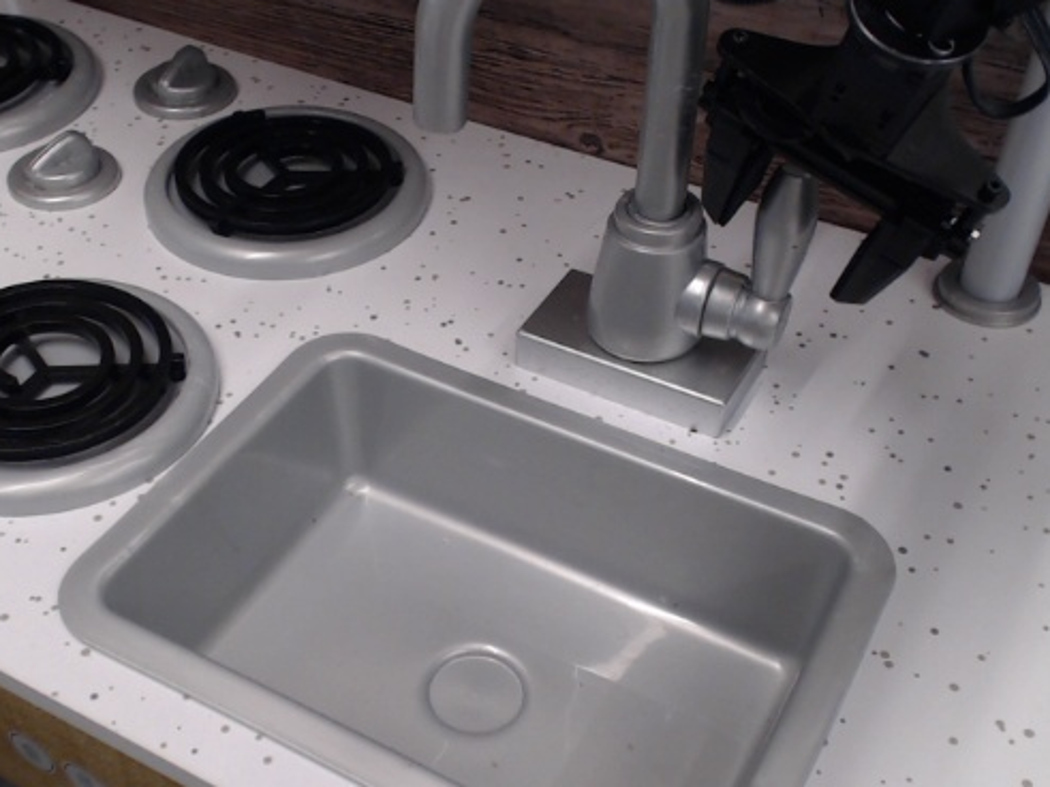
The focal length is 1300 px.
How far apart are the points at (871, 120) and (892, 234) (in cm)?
4.1
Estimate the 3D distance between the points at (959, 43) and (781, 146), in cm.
7.7
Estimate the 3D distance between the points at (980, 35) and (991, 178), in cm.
5.2
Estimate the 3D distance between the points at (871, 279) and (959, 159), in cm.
5.0
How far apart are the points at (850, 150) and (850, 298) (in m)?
0.07
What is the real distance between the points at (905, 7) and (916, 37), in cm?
0.9
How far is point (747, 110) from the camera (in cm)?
42.4
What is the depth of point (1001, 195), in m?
0.40
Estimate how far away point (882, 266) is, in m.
0.43
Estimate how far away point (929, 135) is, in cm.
40.8
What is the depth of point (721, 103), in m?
0.42
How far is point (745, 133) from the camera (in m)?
0.42
